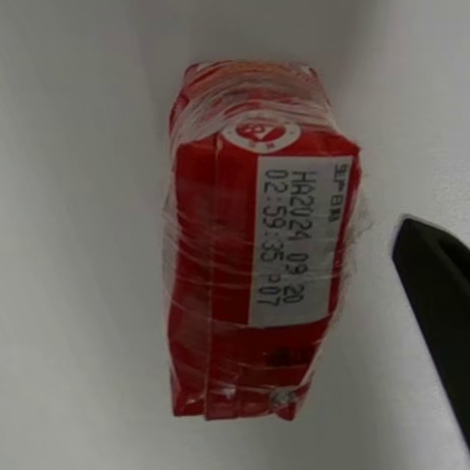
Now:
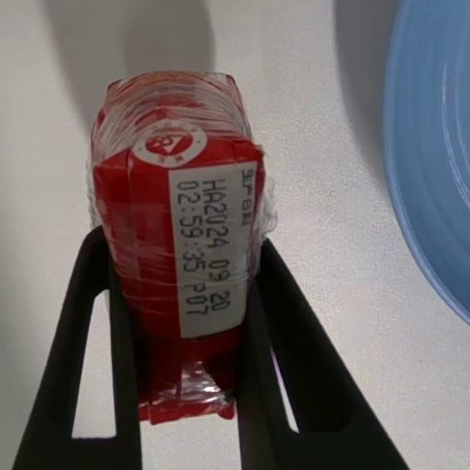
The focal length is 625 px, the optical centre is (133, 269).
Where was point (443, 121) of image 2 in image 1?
out of view
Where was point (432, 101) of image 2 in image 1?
out of view
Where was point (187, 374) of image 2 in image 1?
on the gripper
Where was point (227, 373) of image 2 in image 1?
on the gripper
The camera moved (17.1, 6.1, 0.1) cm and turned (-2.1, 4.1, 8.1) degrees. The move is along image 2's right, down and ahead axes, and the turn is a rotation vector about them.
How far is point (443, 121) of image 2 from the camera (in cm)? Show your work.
Match in image 1: out of view, so can't triangulate
Estimated depth ≈ 17.8 cm
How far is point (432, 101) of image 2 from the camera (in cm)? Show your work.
Match in image 1: out of view, so can't triangulate
Estimated depth ≈ 17.4 cm
